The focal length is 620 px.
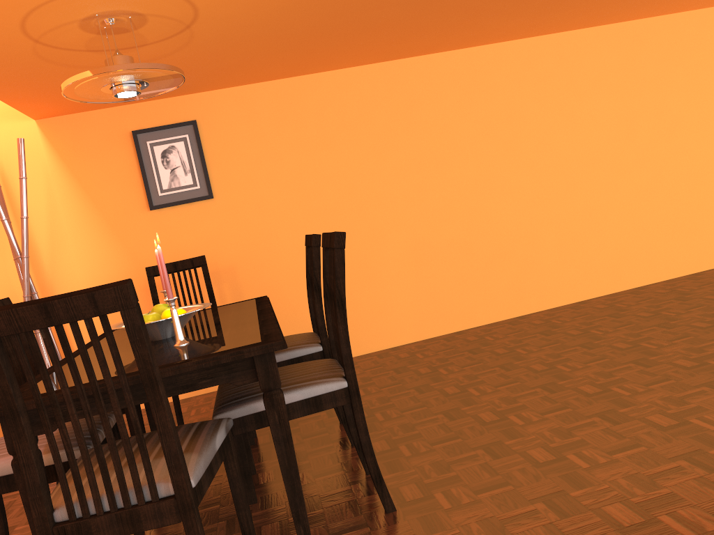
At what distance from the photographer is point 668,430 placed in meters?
1.88

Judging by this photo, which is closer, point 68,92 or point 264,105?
point 68,92

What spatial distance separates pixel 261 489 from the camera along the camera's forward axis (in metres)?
2.08

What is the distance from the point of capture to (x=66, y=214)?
11.3 feet

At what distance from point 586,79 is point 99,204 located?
308cm

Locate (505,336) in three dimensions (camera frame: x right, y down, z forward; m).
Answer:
(0.84, 0.39, 3.51)

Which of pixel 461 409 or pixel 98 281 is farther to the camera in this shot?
pixel 98 281

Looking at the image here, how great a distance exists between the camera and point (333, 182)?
3.71m

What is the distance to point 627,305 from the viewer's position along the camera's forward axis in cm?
363

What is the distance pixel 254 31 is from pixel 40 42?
86cm

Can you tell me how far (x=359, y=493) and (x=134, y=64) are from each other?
1584 mm

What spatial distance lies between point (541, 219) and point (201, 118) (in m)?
2.18

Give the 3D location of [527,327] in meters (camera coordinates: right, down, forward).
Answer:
(0.99, 0.35, 3.60)

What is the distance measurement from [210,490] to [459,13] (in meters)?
2.46

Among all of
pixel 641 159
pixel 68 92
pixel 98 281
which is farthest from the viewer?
pixel 641 159

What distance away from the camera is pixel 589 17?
3.70m

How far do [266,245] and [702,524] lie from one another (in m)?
2.72

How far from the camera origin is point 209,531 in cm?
184

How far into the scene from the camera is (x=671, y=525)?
1398 millimetres

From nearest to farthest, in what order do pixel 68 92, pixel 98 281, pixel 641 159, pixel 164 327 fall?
pixel 164 327
pixel 68 92
pixel 98 281
pixel 641 159

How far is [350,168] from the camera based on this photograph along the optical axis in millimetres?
3725

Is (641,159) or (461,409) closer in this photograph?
(461,409)

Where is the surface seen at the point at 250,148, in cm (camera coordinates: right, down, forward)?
(-62, -70, 362)
